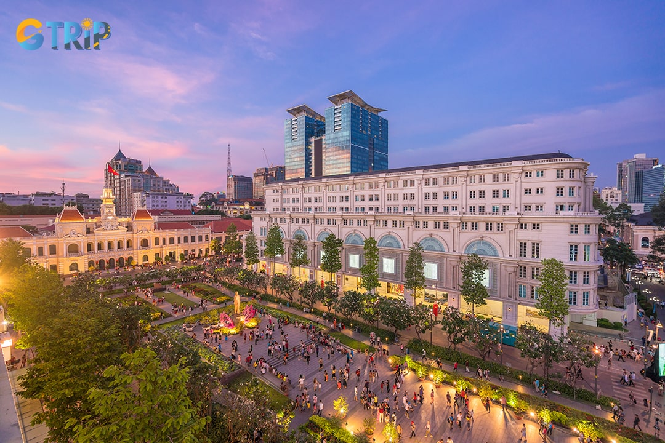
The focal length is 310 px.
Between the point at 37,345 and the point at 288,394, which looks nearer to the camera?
the point at 37,345

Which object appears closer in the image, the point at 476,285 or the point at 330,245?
the point at 476,285

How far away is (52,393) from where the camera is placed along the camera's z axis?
1969cm

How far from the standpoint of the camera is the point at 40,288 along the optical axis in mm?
31016

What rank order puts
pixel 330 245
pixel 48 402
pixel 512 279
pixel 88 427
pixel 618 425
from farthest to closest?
pixel 330 245 > pixel 512 279 > pixel 618 425 > pixel 48 402 > pixel 88 427

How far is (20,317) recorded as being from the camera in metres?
28.7

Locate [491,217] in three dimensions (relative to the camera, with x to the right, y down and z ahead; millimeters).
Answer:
(24631, -619, 48000)

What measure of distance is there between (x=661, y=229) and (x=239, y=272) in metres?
98.5

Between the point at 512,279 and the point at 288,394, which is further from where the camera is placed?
the point at 512,279

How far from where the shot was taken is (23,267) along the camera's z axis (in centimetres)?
4569

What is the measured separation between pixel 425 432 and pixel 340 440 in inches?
281

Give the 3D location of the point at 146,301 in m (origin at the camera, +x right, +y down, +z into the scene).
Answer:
(-34.75, 14.99, 57.88)

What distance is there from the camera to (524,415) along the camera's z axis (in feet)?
89.2

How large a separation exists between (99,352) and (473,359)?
36569mm

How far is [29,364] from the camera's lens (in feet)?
103

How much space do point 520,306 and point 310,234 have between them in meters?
44.1

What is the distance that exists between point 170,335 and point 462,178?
155 ft

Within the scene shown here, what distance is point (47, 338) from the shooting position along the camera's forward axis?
21.2 metres

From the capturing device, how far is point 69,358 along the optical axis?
21.3 meters

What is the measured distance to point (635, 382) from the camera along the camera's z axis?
1272 inches

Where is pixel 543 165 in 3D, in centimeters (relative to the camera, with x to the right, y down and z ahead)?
(3023, -799, 4447)

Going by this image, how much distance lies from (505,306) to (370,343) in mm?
21869

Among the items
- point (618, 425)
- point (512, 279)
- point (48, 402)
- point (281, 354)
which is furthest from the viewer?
point (512, 279)
